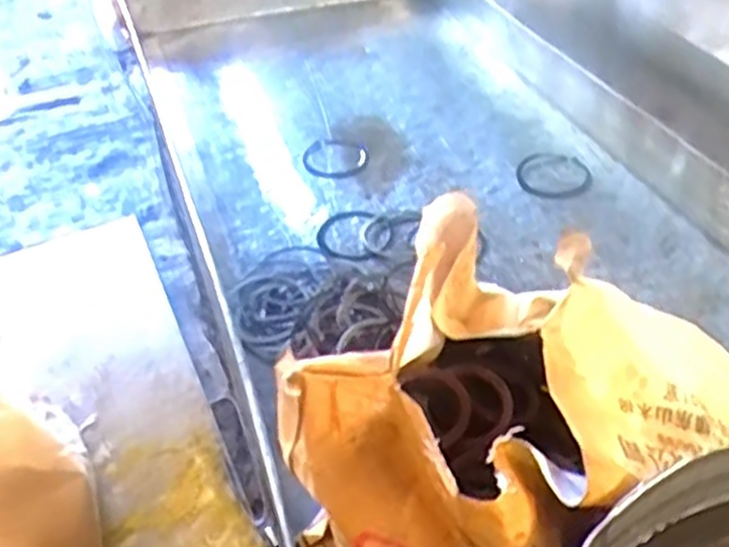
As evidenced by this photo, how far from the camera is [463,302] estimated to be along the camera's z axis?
832mm

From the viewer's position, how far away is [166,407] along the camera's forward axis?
3.559ft

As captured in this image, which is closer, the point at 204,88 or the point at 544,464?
the point at 544,464

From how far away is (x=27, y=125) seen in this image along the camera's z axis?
165.6cm

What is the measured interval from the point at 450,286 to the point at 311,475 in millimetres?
250

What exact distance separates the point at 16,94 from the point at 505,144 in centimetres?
124.8

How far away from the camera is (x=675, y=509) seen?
61.7cm

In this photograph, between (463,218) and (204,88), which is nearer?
(463,218)

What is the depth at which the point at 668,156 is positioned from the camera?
1146mm

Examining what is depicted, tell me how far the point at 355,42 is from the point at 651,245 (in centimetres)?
74.4

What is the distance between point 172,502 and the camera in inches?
39.26

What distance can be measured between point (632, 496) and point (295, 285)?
1.988 feet

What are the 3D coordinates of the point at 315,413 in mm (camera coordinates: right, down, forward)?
(-38, 111, 622)

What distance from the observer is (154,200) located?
1.44m

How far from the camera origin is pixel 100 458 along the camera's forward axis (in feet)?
3.46

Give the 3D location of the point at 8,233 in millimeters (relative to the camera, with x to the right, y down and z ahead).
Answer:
(-663, -75, 1455)

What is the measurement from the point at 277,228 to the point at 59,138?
2.291 feet

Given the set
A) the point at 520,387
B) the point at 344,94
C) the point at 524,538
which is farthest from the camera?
the point at 344,94

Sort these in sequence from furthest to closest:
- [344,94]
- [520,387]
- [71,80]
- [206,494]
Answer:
[71,80] > [344,94] > [206,494] > [520,387]

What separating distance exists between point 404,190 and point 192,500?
1.832ft

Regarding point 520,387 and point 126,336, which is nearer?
point 520,387

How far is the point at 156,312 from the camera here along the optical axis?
5.118ft

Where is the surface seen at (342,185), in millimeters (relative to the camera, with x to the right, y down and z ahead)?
(-36, -141, 1256)
